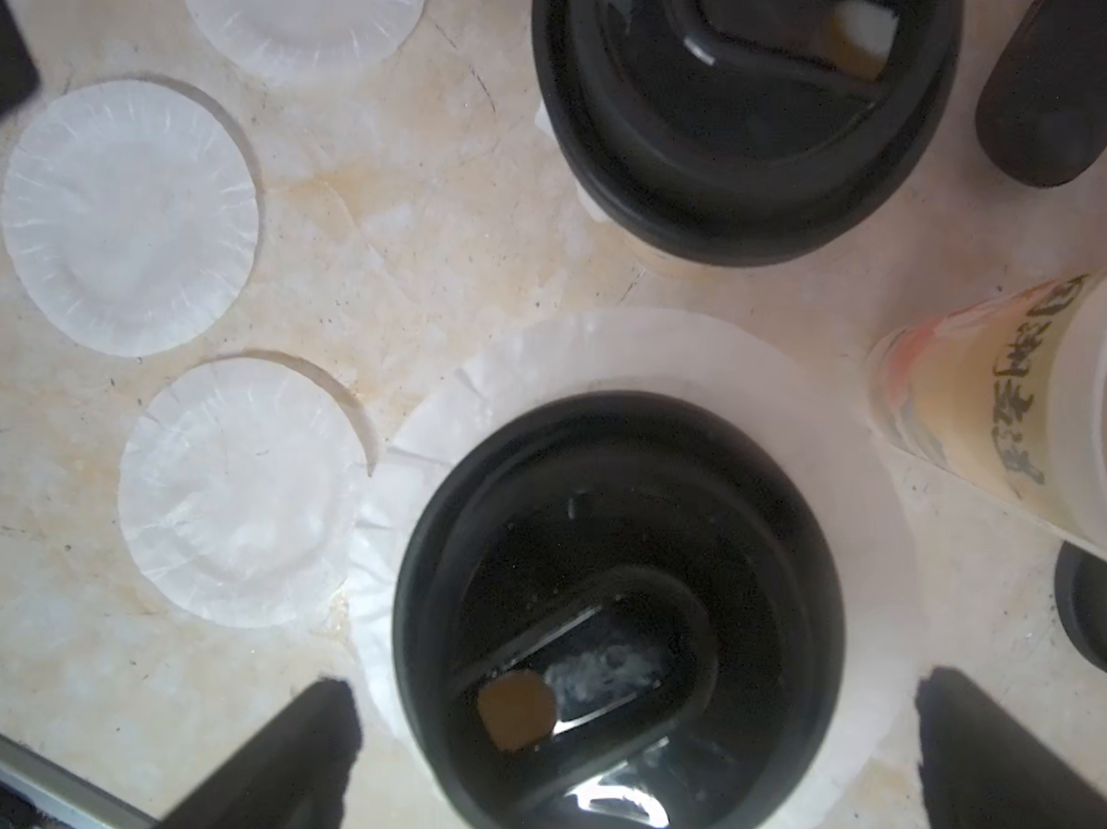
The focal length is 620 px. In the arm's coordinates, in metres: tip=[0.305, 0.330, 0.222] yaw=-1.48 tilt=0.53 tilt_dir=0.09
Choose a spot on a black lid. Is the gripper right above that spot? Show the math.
Black lid: at (620, 623)
Going straight down, the gripper lands at: (632, 675)
Error right in the image ≈ -0.002 m
Error up in the image ≈ 0.009 m
Image right, in the arm's axes = (cos(yaw), sin(yaw)) = (cos(-1.48), sin(-1.48)) = (0.091, -0.996)
Image up, in the arm's axes = (-sin(yaw), cos(yaw)) = (0.996, 0.091)
Move = error right * image right + error up * image up = -0.002 * (0.091, -0.996) + 0.009 * (0.996, 0.091) = (0.009, 0.003) m
Target = tip + move = (0.305, 0.330) + (0.009, 0.003) = (0.314, 0.333) m
Distance to move = sqrt(0.009^2 + 0.003^2) = 0.009 m
Lined up (within 0.02 m)? 0.009 < 0.02, so yes
